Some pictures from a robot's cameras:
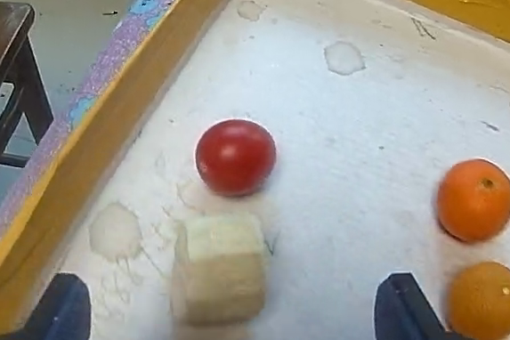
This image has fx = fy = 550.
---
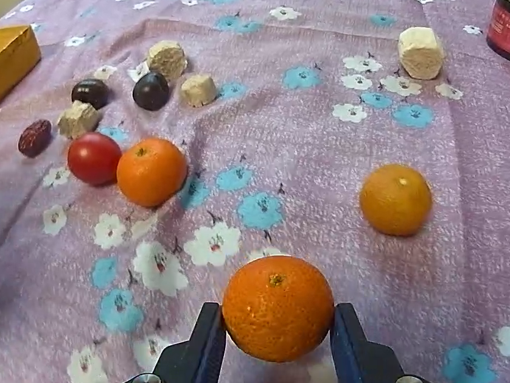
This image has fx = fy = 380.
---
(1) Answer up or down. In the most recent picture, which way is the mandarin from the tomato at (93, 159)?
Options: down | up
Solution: down
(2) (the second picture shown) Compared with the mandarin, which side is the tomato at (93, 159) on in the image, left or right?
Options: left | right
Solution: left
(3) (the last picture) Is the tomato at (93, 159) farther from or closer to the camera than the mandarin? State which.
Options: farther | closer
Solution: farther
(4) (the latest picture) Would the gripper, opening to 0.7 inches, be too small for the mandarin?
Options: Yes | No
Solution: Yes
